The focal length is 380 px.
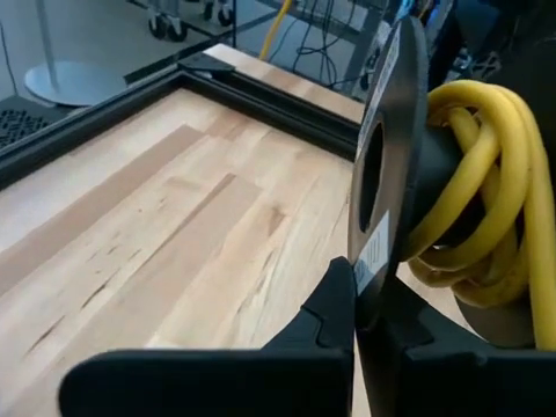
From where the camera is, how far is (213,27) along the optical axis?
2615 millimetres

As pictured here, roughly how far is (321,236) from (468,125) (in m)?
0.29

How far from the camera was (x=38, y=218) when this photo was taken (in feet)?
1.06

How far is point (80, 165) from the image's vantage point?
1.245 ft

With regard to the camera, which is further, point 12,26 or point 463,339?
point 12,26

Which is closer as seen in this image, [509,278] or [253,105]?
[509,278]

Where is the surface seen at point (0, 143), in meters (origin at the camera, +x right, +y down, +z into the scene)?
(-0.428, -0.101, 0.619)

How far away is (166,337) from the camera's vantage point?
275 millimetres

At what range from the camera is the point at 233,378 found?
0.04 metres

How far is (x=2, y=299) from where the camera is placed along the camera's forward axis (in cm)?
27.0

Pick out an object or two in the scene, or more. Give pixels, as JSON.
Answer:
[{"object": "yellow cord", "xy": [484, 184]}]

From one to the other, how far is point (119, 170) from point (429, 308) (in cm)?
36.9

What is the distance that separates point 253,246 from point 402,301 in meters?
0.28

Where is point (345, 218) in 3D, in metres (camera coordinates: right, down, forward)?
(0.076, 0.011, 0.412)

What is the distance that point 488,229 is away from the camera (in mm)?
86

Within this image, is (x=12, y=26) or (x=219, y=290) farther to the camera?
(x=12, y=26)

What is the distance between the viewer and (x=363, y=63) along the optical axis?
1990mm

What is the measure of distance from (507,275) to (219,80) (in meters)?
0.52
